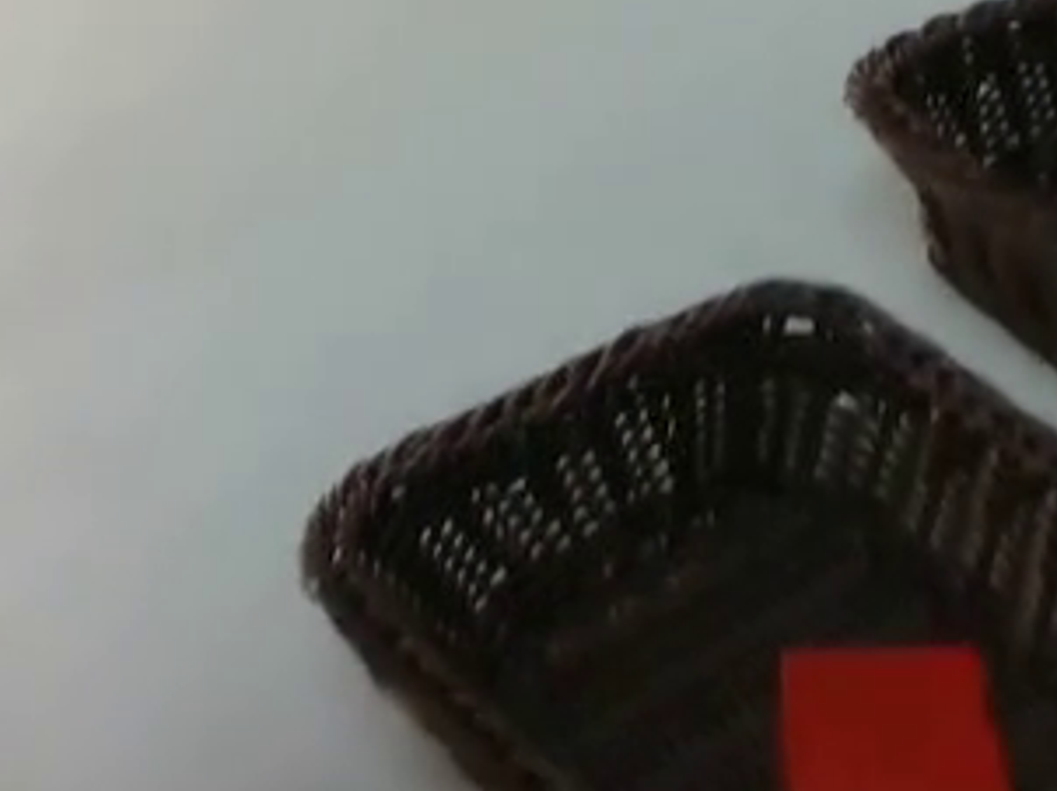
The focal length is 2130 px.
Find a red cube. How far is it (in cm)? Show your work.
Pixel: (894, 764)
Endpoints: (785, 789), (1009, 789)
Size in pixels = 1009 - 785 = 224 px
Actual size ≈ 5.1 cm
Depth = focal length · actual size / size in pixels = 2130 · 5.1 / 224 = 48.5 cm
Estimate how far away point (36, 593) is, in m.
0.631
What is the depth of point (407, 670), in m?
0.523
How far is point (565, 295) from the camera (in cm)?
73.6
